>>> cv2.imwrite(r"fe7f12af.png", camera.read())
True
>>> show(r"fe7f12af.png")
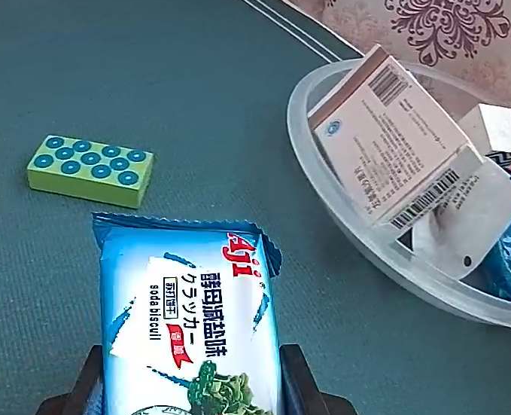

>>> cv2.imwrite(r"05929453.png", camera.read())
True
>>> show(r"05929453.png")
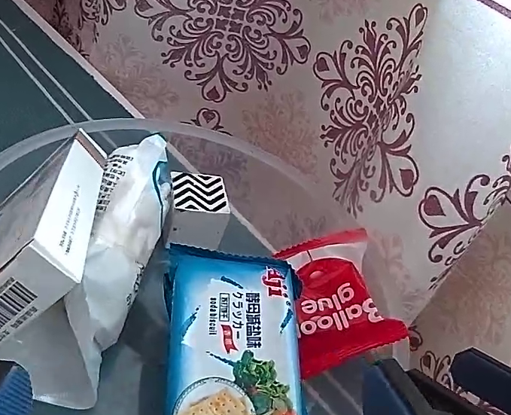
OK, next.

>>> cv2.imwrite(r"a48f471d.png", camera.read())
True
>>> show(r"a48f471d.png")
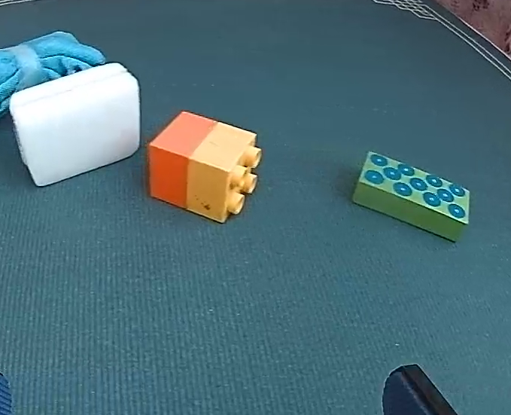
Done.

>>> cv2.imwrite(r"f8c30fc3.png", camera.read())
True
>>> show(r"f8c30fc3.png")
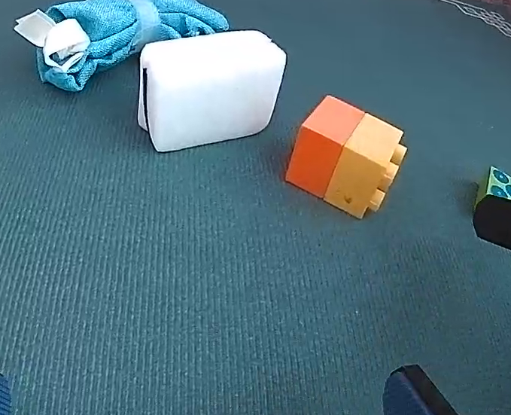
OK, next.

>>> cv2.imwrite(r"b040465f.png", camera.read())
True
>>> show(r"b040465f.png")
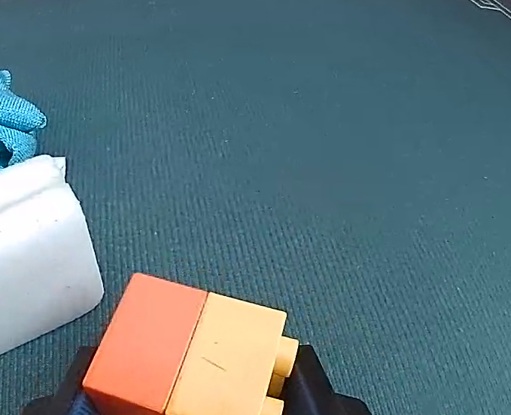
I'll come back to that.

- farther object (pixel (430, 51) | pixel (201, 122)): pixel (430, 51)
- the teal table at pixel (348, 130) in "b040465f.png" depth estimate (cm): 20.7
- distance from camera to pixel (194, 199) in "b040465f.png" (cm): 16.9
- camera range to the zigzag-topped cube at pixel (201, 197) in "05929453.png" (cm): 23.9
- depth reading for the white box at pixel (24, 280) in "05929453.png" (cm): 11.9
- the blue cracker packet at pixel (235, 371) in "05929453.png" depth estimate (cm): 15.1
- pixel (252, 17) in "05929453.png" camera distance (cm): 34.4
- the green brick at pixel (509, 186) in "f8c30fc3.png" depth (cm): 21.7
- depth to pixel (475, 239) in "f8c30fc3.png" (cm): 20.6
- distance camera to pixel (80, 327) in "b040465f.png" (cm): 12.9
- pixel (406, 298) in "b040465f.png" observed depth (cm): 14.9
